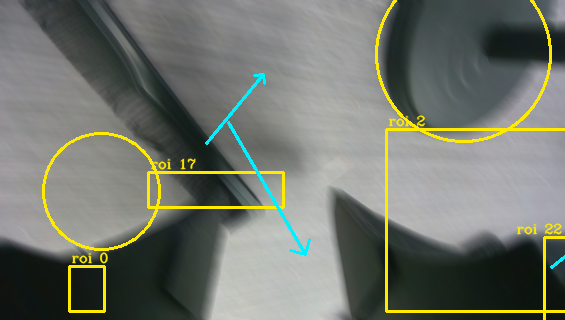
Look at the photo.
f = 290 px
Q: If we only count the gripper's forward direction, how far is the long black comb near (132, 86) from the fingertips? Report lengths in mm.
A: The forward distance from the fingertips along the gripper's axis to the long black comb near (132, 86) is 16 millimeters.
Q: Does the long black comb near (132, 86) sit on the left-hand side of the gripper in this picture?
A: yes
